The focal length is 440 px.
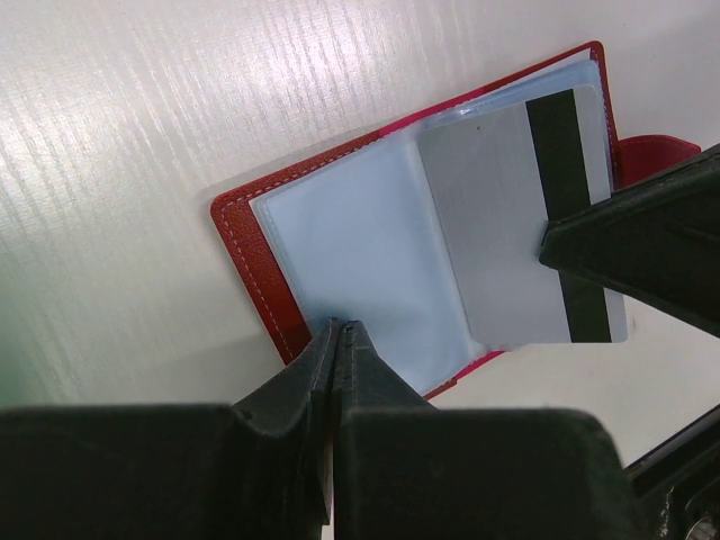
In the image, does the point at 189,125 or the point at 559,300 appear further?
the point at 559,300

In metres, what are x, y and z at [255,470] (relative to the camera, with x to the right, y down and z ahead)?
(-0.011, 0.020, 0.044)

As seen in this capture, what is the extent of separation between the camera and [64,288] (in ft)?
0.401

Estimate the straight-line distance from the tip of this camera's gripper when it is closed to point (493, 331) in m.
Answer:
0.058

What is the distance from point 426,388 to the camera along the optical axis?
0.171m

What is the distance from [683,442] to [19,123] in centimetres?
35.6

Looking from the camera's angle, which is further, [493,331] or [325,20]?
[493,331]

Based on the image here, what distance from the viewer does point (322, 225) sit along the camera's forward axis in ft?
0.471

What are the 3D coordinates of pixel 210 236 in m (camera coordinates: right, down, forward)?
(-0.046, -0.012, 0.134)

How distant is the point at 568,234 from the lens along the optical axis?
13.3cm

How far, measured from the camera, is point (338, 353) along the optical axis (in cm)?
11.1

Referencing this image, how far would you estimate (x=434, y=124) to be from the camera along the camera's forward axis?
148 mm

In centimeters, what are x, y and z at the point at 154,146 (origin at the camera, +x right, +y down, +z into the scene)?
(-5.8, -3.6, 12.3)

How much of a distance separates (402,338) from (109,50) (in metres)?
0.125

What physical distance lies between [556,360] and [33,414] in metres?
0.207

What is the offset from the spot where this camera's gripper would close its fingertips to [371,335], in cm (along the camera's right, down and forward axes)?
(1.0, 0.3, 0.9)

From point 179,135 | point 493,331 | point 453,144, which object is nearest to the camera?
point 179,135

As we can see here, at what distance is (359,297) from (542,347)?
97 millimetres

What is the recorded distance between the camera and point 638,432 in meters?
0.241

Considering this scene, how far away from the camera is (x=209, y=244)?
13.4cm

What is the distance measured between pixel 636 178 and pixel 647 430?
147 millimetres

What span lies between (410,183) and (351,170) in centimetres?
2.2

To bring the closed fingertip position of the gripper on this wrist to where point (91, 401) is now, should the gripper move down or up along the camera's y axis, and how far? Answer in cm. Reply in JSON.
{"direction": "down", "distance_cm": 1.9}

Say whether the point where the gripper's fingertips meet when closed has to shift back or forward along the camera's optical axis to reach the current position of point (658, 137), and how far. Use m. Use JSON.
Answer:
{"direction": "forward", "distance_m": 0.022}

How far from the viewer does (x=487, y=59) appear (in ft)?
0.505

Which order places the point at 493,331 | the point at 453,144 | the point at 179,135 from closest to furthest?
the point at 179,135 → the point at 453,144 → the point at 493,331

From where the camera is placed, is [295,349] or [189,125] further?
[295,349]
